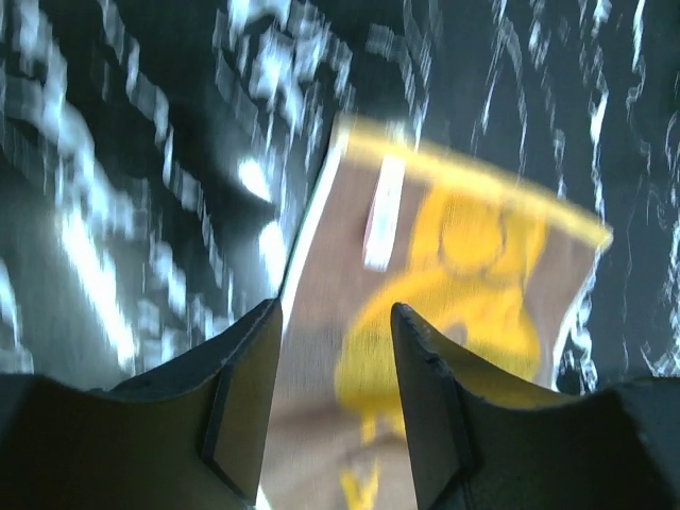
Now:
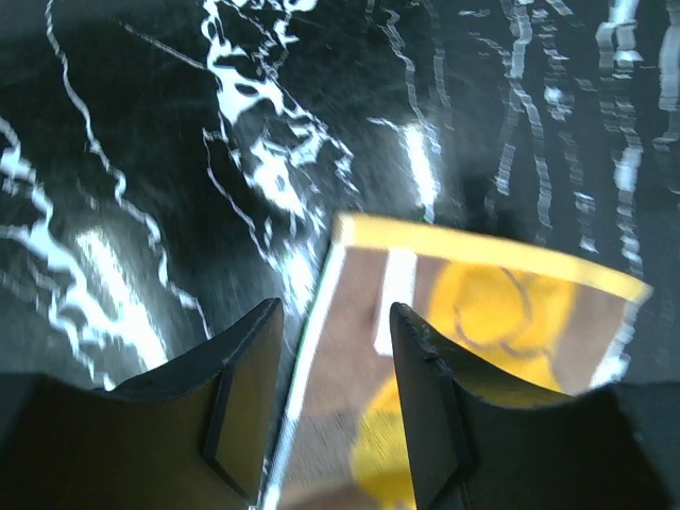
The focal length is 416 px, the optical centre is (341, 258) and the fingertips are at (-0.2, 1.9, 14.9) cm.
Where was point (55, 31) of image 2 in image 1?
out of view
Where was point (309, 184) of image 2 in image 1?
[311, 84]
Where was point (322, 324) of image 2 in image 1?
[314, 235]
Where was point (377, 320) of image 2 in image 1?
[367, 237]
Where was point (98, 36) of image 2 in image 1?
out of view
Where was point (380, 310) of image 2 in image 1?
[371, 228]
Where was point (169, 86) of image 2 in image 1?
out of view
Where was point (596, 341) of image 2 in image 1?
[563, 283]
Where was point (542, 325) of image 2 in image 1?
[516, 257]
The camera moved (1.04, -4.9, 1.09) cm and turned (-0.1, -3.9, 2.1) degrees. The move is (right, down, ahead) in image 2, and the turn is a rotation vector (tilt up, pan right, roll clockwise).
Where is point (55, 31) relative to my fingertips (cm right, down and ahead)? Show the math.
Same point in image 1: out of view, so can't triangulate
Depth ≈ 14.9 cm
Right of the camera ≈ -10.4 cm
Down from the camera ≈ -8.3 cm
From the fingertips = (right, down, depth) - fingertips = (-10.4, -8.3, 14.9) - (-0.2, 1.9, 14.9) = (-10.2, -10.2, 0.0) cm
Between the fingers? no
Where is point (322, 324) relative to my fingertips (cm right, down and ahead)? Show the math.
Same point in image 1: (314, 235)
Lens distortion: small
Without the rotation = (314, 235) rotated by (0.1, 3.9, -2.1) degrees = (342, 235)
Parallax in y = 235 - 324 = -89 px
Pixels from centre = 235 - 258 = -23 px
Depth = (focal length × move down - pixels from centre × move ahead) / parallax = (416 × (-4.9) - (-23) × 1.09) / (-89) = (-2038.4 - (-25.07)) / (-89) = -2013.33 / (-89) = 22.6 cm
Right of the camera = (x - centre x) × depth / focal length = (322 - 341) × 22.6 / 416 = -1.0 cm
Down from the camera = (y - centre y) × depth / focal length = (324 - 258) × 22.6 / 416 = 3.6 cm
From the fingertips = (right, down, depth) - fingertips = (-1.0, 3.6, 22.6) - (-0.2, 1.9, 14.9) = (-0.8, 1.7, 7.7) cm
Between the fingers? no
